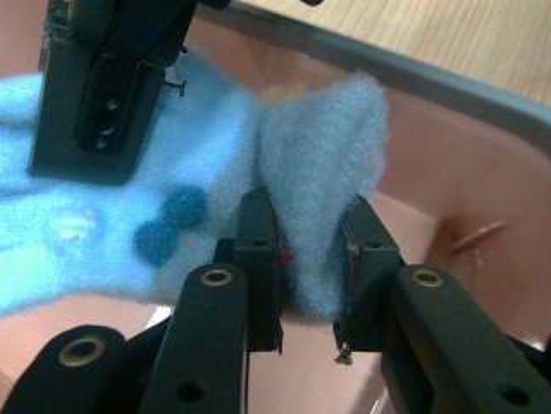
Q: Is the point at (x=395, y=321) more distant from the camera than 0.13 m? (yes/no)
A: no
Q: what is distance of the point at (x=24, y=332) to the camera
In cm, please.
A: 19.2 cm or so.
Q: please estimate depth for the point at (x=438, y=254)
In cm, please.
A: Close to 17.6 cm.
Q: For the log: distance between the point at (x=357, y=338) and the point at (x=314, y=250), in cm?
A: I get 2.1 cm.
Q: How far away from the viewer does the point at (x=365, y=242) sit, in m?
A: Somewhere near 0.077 m.
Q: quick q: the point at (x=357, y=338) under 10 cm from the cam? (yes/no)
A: yes
